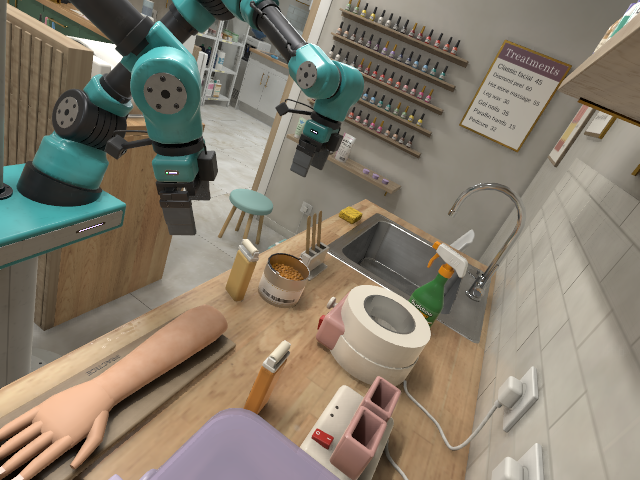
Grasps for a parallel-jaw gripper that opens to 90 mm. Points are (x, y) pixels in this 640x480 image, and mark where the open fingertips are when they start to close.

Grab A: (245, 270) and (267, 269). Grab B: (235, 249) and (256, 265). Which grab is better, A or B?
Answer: B

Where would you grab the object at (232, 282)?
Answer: [[231, 248], [261, 267]]

